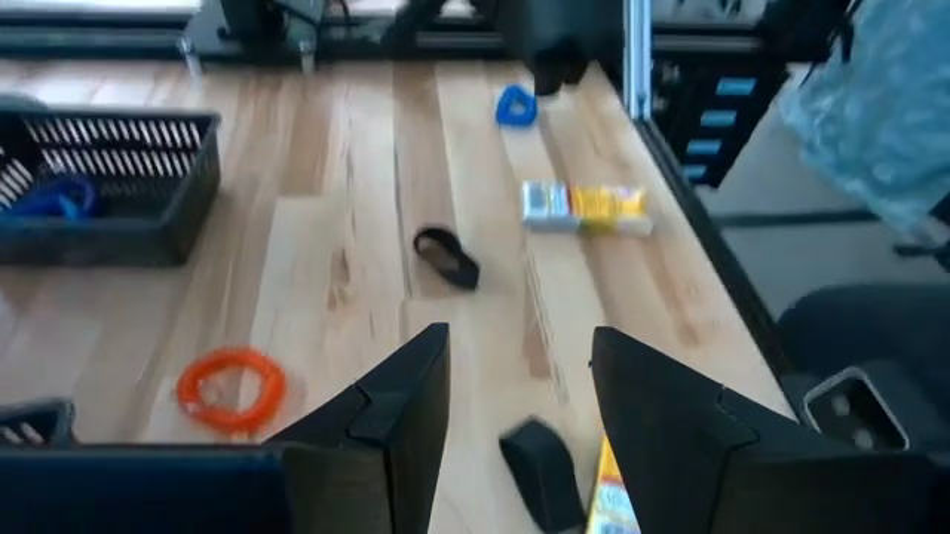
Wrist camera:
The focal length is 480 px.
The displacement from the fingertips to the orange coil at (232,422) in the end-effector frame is 14 cm to the left, 10 cm down and 11 cm forward.
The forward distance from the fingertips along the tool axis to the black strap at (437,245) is 22 cm.
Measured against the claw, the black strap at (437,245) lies left.
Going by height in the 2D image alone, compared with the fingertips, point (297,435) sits lower.
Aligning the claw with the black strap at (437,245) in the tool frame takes 4 cm to the left and 4 cm down.
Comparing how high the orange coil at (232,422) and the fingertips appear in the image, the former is lower.
